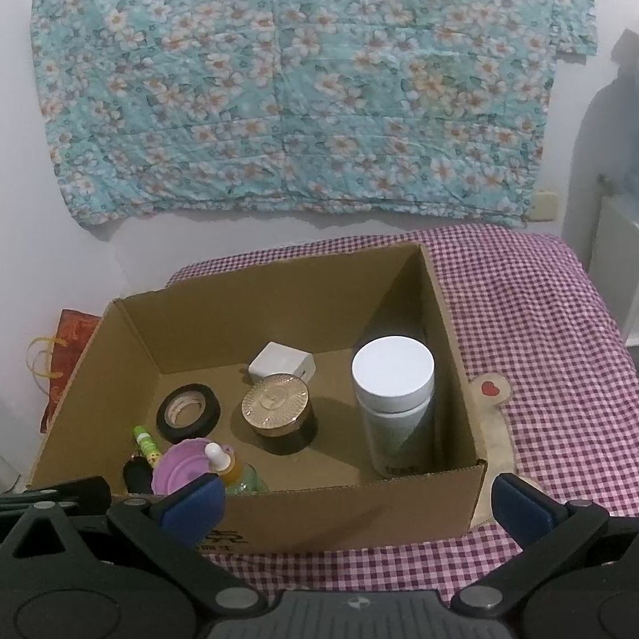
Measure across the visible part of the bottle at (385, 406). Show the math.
Actual span ≈ 4.5 cm
Endpoints: (359, 406), (432, 406)
Span in the image = 432 - 359 = 73 px
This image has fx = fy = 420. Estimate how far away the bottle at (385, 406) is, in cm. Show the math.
Distance from the camera = focal length * actual span / span in the image = 420 * 4.5 / 73 = 25.9 cm
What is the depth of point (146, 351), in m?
0.41
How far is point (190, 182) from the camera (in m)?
0.89
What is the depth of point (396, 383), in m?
0.24
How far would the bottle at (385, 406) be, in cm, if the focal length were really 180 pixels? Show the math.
Distance from the camera = focal length * actual span / span in the image = 180 * 4.5 / 73 = 11.1 cm
